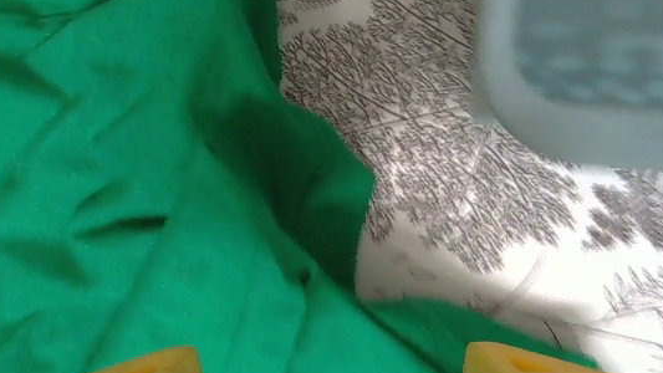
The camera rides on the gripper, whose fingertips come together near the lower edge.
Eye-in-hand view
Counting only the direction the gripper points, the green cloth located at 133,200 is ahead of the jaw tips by 7.4 centimeters.
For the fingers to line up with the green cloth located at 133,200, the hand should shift 6.5 centimeters to the left.
